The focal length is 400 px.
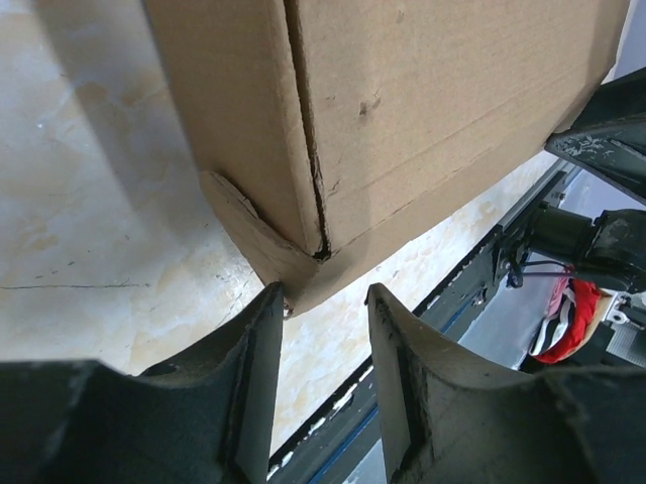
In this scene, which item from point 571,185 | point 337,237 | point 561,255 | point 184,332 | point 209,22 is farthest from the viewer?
point 571,185

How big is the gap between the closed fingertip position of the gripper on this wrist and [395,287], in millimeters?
171

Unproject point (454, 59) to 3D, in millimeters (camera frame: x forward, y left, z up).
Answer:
(126, -41, 59)

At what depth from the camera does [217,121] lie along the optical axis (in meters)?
0.113

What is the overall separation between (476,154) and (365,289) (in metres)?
0.135

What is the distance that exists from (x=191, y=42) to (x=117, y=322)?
104 mm

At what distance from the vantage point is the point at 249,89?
0.307 feet

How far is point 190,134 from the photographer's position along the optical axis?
0.445 feet

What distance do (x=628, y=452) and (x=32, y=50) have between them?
0.140 m

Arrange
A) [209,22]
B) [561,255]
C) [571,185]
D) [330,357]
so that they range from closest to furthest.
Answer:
[209,22] < [330,357] < [561,255] < [571,185]

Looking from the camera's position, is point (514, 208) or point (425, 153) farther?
point (514, 208)

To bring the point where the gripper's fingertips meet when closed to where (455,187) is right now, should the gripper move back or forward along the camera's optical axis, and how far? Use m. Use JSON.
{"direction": "forward", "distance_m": 0.022}

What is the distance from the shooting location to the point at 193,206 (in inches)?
6.03

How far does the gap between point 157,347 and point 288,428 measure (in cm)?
14.4

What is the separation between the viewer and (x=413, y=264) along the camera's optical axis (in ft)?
1.042

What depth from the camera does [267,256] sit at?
13.3cm

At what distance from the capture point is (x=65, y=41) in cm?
10.6

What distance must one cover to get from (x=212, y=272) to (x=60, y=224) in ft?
0.208

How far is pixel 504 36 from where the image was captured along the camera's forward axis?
5.63 inches

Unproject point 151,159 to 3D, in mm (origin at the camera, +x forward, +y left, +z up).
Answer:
(135, 60, 28)

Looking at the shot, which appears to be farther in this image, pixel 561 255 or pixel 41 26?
pixel 561 255

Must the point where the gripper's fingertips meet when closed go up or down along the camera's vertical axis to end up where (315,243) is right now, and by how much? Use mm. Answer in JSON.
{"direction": "up", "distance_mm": 19}

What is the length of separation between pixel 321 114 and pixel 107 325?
11.4 centimetres

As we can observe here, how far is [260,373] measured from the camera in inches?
3.83

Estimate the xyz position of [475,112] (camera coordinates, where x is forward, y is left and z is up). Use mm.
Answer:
(151, -57, 50)

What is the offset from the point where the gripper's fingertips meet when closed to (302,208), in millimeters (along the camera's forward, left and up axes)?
(-42, 8, 28)

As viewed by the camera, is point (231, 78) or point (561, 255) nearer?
point (231, 78)
